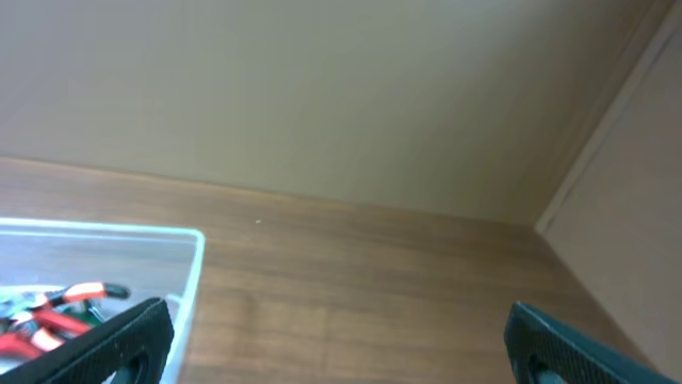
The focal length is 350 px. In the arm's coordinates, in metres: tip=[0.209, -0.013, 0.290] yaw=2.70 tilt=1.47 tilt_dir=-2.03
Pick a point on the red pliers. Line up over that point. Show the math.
Red pliers: pixel (32, 320)
Going straight down, the gripper lands: below the image
Gap right in the image ≈ -0.281 m
Gap up in the image ≈ 0.179 m
Image right, in the arm's axes = (cos(yaw), sin(yaw)) = (cos(2.70), sin(2.70)) = (-0.904, 0.427)
Image up, in the arm's axes = (-sin(yaw), cos(yaw)) = (-0.427, -0.904)
Move = gap right * image right + gap up * image up = -0.281 * (-0.904, 0.427) + 0.179 * (-0.427, -0.904) = (0.178, -0.282) m
Goal = tip + move = (0.209, -0.013) + (0.178, -0.282) = (0.387, -0.295) m
Length of the move = sqrt(0.178^2 + (-0.282)^2) = 0.333 m
Lined up already (within 0.02 m)? 0.333 >= 0.02, so no
